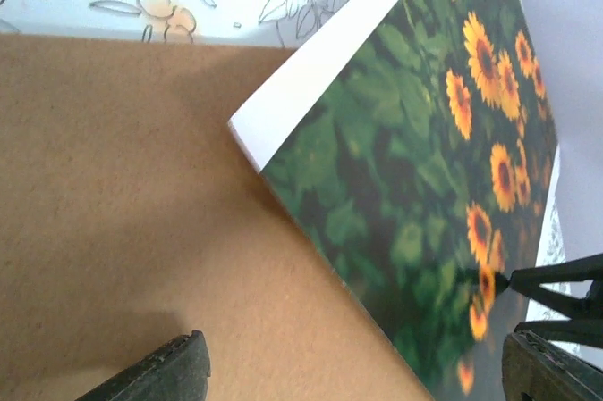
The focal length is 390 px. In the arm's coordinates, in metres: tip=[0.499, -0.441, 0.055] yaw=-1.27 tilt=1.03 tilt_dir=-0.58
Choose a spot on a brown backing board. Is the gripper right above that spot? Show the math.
Brown backing board: pixel (136, 245)
Spot straight below the gripper: (266, 339)
Error right in the picture ≈ -0.039 m
Error up in the picture ≈ 0.027 m
Picture right, in the arm's axes = (cos(yaw), sin(yaw)) = (cos(-1.27), sin(-1.27)) = (0.296, -0.955)
Picture up, in the arm's axes = (-sin(yaw), cos(yaw)) = (0.955, 0.296)
Move = error right * picture right + error up * picture up = -0.039 * (0.296, -0.955) + 0.027 * (0.955, 0.296) = (0.014, 0.045) m
Target = tip + move = (0.499, -0.441) + (0.014, 0.045) = (0.513, -0.396) m
Distance to move = sqrt(0.014^2 + 0.045^2) = 0.047 m
Lined up (within 0.02 m)? 0.047 >= 0.02, so no
